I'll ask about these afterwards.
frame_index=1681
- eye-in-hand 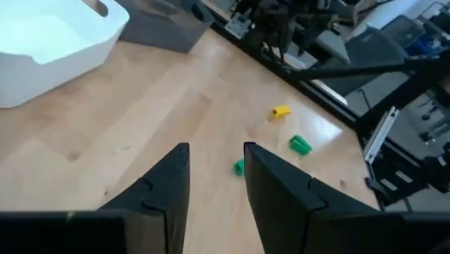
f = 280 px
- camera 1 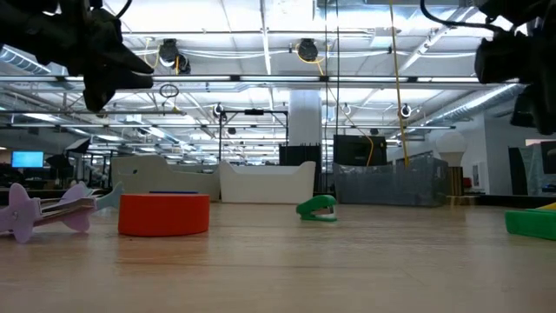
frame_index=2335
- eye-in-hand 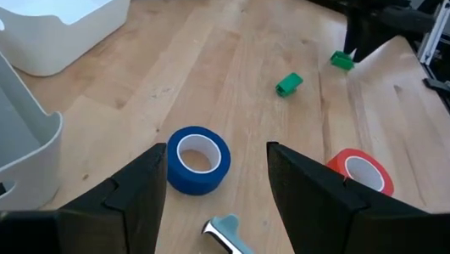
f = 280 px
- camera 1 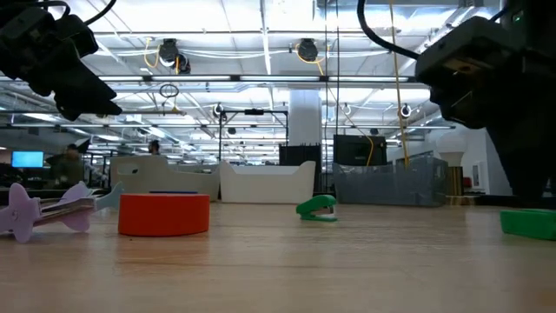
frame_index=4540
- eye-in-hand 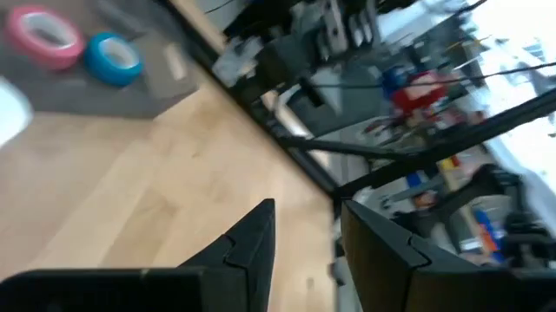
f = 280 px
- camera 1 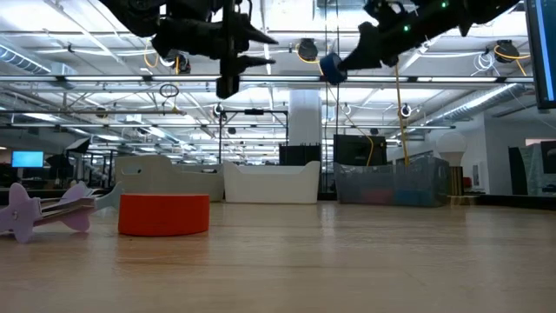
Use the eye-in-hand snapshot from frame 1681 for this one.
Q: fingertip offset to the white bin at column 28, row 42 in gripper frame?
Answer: 22.2 cm to the left, 1.0 cm up, 26.3 cm forward
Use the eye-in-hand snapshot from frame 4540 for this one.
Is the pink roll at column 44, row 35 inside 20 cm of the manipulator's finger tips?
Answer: no
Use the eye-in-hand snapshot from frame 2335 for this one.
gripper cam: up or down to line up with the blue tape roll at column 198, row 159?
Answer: down
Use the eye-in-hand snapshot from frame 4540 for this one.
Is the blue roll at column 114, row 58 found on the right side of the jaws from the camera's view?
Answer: no
